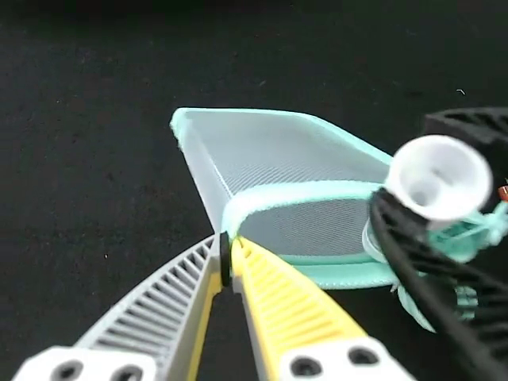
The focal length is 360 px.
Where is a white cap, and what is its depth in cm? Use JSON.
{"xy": [440, 178], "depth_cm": 9.6}
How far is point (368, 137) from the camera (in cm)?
33.0
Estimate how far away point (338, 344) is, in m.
0.074
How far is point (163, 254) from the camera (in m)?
0.283
